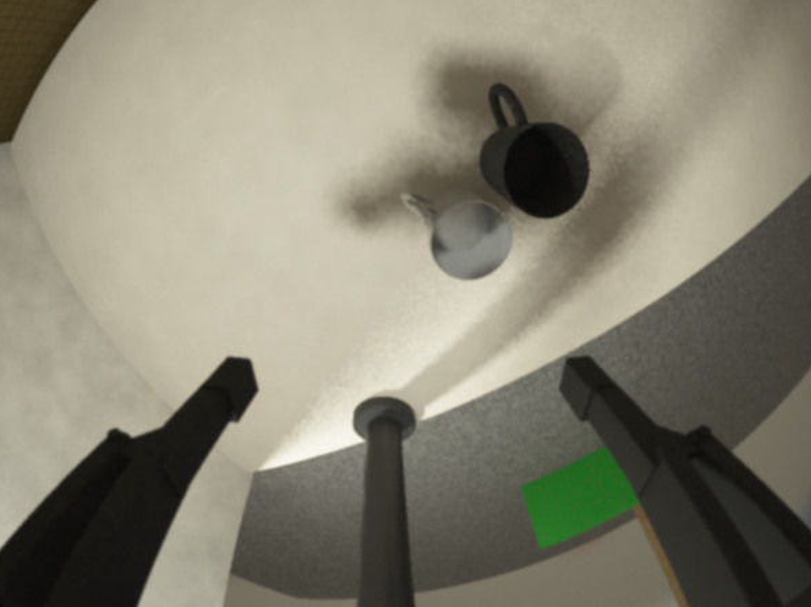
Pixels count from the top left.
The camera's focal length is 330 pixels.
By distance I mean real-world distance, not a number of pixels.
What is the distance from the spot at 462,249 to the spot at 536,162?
4.7 in
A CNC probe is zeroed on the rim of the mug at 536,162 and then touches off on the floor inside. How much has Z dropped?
3.2 in
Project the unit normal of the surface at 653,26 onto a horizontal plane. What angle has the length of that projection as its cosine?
90°
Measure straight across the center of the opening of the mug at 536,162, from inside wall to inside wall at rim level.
3.0 in
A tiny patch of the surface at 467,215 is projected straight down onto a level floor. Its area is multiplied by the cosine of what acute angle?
0°
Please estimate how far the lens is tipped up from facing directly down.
29°
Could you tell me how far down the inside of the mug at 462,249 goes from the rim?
2.4 in
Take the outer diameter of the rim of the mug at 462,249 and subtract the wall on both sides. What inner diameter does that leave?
2.7 in
